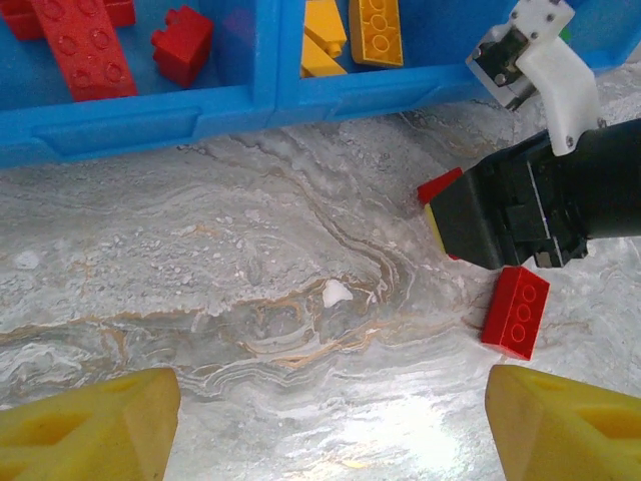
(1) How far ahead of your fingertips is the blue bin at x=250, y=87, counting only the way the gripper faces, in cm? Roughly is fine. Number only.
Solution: 15
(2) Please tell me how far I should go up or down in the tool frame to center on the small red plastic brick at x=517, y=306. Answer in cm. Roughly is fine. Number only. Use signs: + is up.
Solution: -10
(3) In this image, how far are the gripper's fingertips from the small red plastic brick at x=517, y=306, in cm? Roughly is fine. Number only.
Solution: 25
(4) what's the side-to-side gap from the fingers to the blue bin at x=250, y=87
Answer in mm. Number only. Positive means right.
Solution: -41
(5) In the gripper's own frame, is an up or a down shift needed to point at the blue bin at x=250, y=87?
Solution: up
